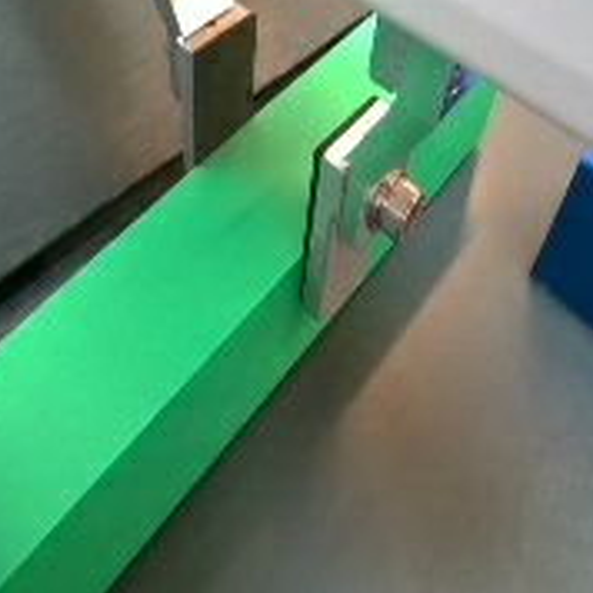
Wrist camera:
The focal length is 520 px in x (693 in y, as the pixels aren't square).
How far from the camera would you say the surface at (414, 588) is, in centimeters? Roughly 13.1 centimeters.
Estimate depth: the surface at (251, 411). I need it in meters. It's 0.149 meters away.
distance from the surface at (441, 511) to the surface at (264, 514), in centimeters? Somewhere around 4.7 centimeters.
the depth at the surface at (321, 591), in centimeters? Maybe 12.9 centimeters.
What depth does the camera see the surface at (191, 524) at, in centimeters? It's 13.4 centimeters away.
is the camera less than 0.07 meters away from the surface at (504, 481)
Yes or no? No.
